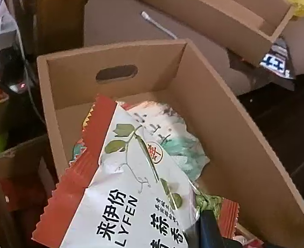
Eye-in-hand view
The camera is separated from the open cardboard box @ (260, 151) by 12.7 inches.
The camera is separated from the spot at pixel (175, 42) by 16.6 inches.
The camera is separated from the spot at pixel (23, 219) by 14.9 inches.
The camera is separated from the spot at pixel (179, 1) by 23.4 inches.
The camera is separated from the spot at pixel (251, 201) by 13.8 inches.
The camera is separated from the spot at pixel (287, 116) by 46.2 inches.
